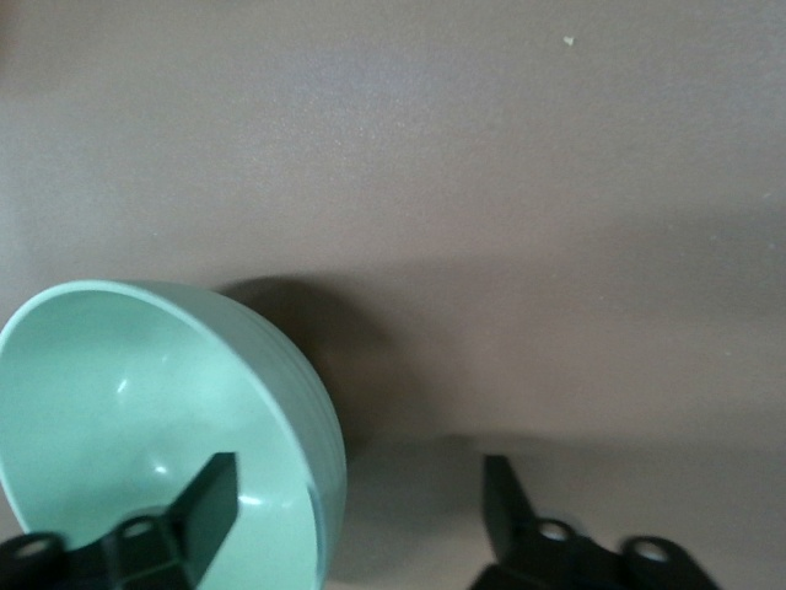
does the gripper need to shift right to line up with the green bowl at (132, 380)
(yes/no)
no
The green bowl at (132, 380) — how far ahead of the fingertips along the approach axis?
Only counting the approach direction, the green bowl at (132, 380) is forward of the fingertip plane by 4.1 cm.
